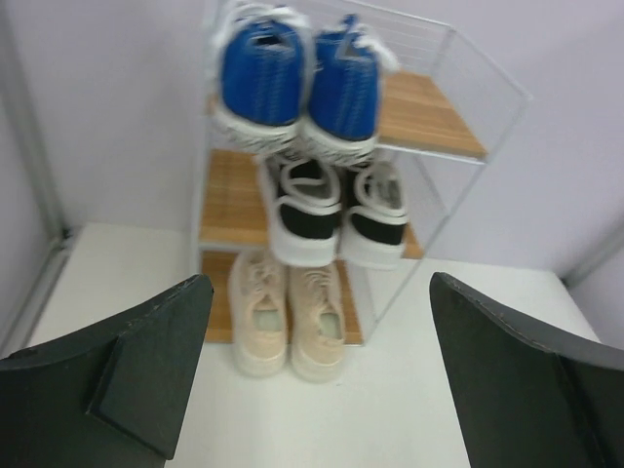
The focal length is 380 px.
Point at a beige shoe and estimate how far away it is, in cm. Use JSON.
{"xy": [256, 287], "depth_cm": 60.4}
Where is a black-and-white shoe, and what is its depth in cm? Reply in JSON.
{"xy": [299, 187], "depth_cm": 41.6}
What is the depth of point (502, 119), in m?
0.649
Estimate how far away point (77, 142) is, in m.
0.609
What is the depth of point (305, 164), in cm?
43.8
